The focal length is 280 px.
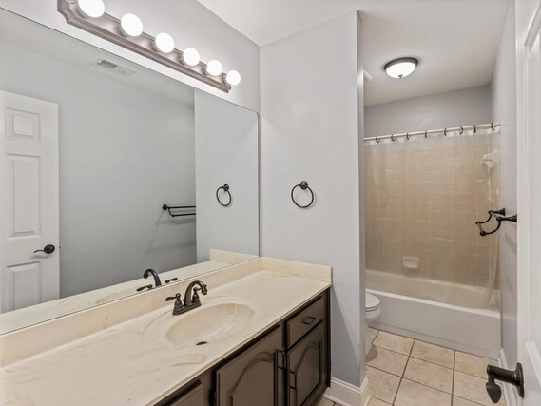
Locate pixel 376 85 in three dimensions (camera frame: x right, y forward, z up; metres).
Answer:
(1.11, 2.81, 1.22)

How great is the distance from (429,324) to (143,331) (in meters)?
2.35

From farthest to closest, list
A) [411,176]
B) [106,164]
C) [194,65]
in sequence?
[411,176], [194,65], [106,164]

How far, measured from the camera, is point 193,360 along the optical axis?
95 cm

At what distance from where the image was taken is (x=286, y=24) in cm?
182

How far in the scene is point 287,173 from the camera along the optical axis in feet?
6.51

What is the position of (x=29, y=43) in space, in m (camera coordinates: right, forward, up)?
(-0.89, 1.05, 0.59)

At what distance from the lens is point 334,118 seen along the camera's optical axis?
1774mm

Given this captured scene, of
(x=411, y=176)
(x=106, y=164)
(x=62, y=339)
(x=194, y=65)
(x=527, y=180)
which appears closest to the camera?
(x=527, y=180)

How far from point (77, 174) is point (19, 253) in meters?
0.36

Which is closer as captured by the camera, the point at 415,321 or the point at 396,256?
the point at 415,321

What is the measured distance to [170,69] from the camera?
1.51 m

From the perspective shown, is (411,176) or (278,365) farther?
(411,176)

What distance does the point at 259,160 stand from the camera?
2.11 m

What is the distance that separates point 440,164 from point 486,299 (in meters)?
1.29

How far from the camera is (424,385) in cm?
186

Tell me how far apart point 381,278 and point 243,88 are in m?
2.40

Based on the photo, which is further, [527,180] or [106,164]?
[106,164]

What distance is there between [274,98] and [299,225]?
3.13 ft

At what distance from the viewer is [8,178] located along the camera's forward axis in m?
1.00

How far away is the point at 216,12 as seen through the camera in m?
1.71

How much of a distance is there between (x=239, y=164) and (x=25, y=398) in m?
1.55

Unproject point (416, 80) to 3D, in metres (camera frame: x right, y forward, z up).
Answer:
(1.46, 2.69, 1.22)
